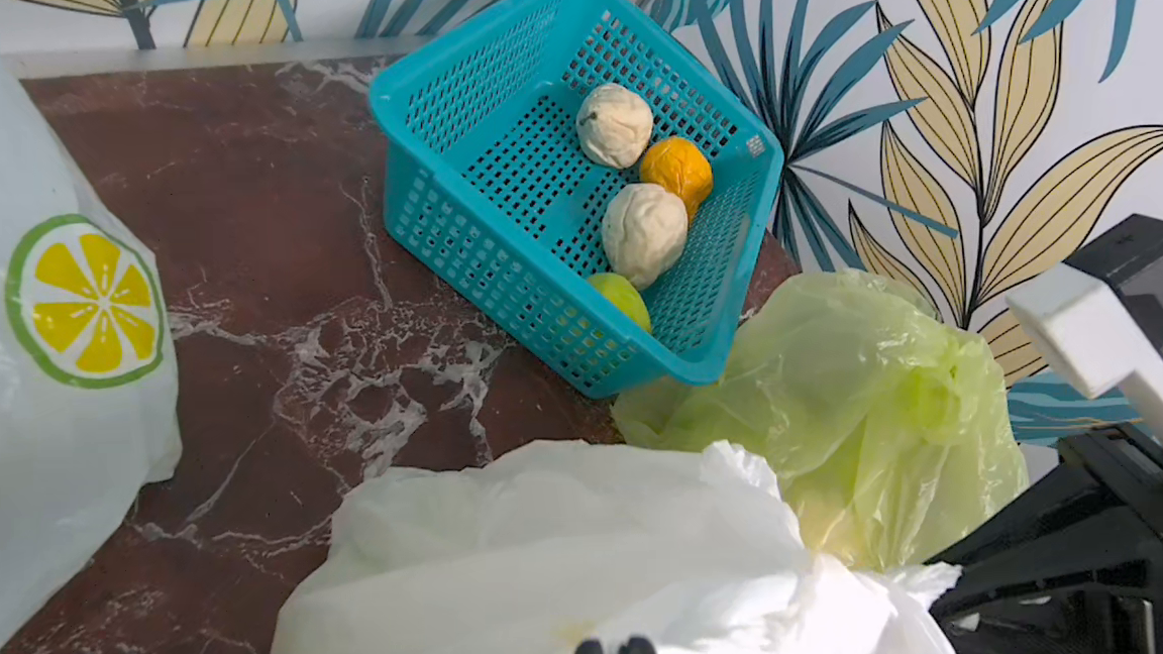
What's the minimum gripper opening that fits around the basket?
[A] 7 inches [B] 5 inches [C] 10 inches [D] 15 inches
[C]
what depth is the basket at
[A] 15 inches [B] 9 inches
[A]
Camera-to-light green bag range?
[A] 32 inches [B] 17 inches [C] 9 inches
[B]
